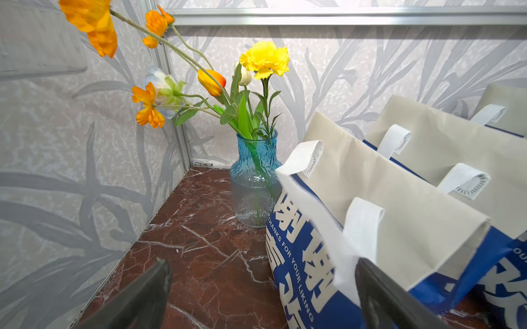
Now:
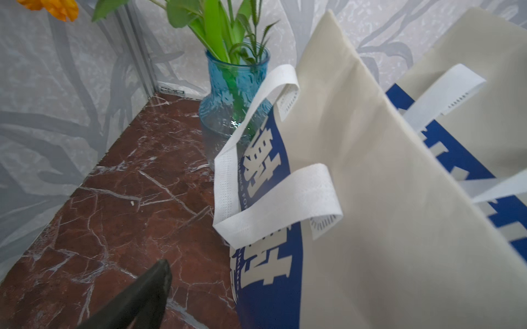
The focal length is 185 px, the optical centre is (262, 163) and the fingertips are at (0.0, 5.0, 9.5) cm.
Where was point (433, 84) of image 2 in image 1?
[383, 137]
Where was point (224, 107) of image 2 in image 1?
[248, 168]
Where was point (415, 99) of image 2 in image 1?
[377, 146]
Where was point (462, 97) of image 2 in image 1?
[404, 142]
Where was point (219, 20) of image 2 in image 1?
[245, 117]
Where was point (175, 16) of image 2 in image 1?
[222, 119]
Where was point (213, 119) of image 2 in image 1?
[241, 177]
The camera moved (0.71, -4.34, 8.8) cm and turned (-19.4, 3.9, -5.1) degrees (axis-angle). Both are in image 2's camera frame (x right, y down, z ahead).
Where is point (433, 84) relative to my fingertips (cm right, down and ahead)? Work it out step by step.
Same point in image 1: (383, 137)
Lens distortion: small
With the camera's turn undone = (383, 137) rotated by (19.4, -3.9, 5.1) degrees = (381, 82)
Parallax in x = 381 - 433 = -52 px
Pixels from centre = 381 - 262 = 119 px
Depth = (focal length × move right - pixels from centre × move ahead) / parallax = (185 × 0.71 - 119 × 8.8) / (-52) = (131.35 - 1047.2) / (-52) = -915.85 / (-52) = 17.6 cm
Right of the camera ≈ 16.3 cm
Down from the camera ≈ -7.2 cm
Offset = (right, down, depth) - fingertips = (16.3, -7.2, 17.6) - (0.0, 5.0, 9.5) = (16.3, -12.2, 8.1) cm
Between the fingers? no
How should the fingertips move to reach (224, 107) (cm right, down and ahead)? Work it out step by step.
Same point in image 1: (248, 168)
Lens distortion: small
With the camera's turn undone = (248, 168) rotated by (19.4, -3.9, 5.1) degrees = (237, 101)
Parallax in x = 237 - 224 = 13 px
Pixels from centre = 237 - 262 = -25 px
Depth = (focal length × move right - pixels from centre × move ahead) / parallax = (185 × 0.71 - (-25) × 8.8) / 13 = (131.35 - (-220)) / 13 = 351.35 / 13 = 27.0 cm
Right of the camera ≈ -5.6 cm
Down from the camera ≈ -7.7 cm
Offset = (right, down, depth) - fingertips = (-5.6, -7.7, 27.0) - (0.0, 5.0, 9.5) = (-5.6, -12.7, 17.5) cm
Between the fingers? no
